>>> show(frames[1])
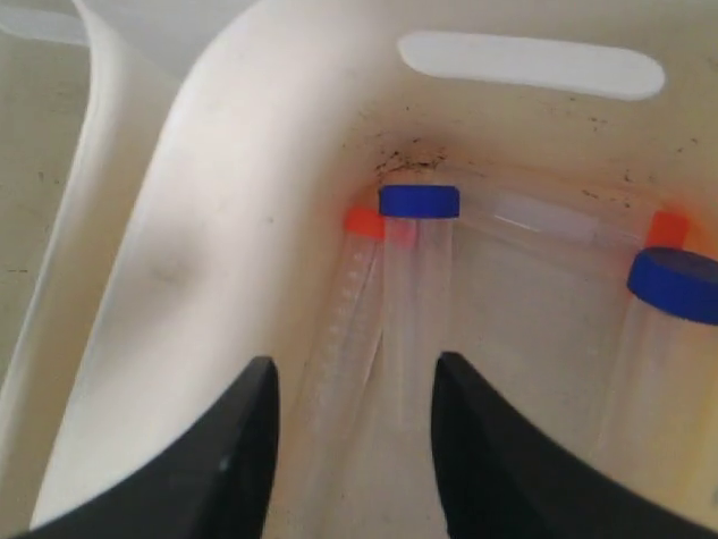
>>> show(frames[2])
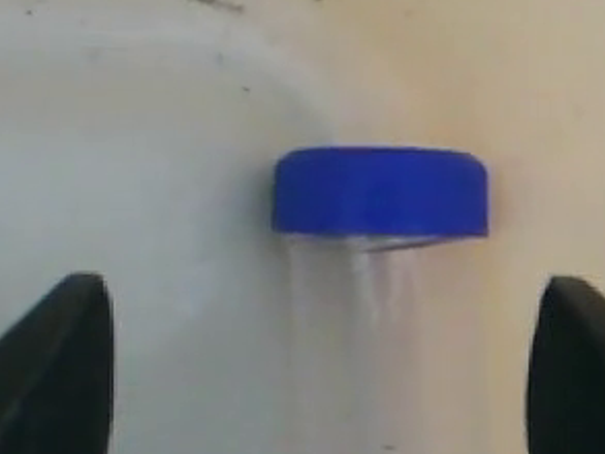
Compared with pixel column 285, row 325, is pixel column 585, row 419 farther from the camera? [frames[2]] no
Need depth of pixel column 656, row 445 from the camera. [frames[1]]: 8.9 inches
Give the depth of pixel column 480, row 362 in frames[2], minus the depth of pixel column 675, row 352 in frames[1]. -2.3 inches
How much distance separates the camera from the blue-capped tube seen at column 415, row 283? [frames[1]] 10.5 inches
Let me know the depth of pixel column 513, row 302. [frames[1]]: 9.9 inches
